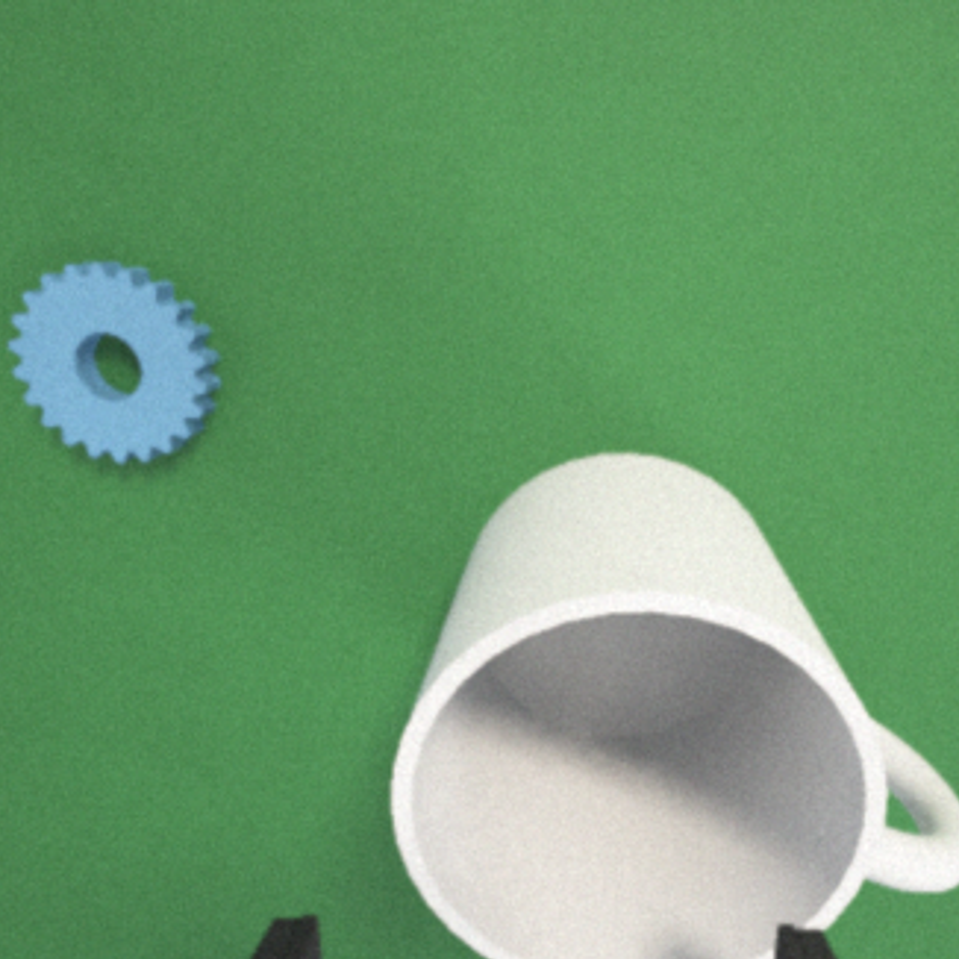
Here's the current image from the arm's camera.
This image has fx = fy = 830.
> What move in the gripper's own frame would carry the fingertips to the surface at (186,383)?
Left: 8.2 centimeters, up: 6.5 centimeters, forward: 9.6 centimeters
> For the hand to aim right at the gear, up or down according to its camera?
Up
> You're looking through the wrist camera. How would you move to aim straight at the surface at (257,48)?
Left: 6.0 centimeters, up: 13.1 centimeters
